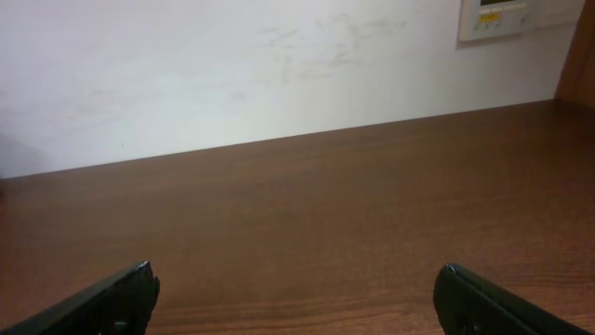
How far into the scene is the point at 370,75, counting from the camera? Close to 58.1 cm.
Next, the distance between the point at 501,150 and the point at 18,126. Close to 88.6 cm.
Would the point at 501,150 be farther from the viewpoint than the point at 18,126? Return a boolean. False
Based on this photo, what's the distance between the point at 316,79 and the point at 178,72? Roughly 26.1 cm in a straight line.
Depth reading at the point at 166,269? The camera is 34.5 cm from the point at 166,269.
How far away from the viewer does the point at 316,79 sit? Looks like 58.0 cm.
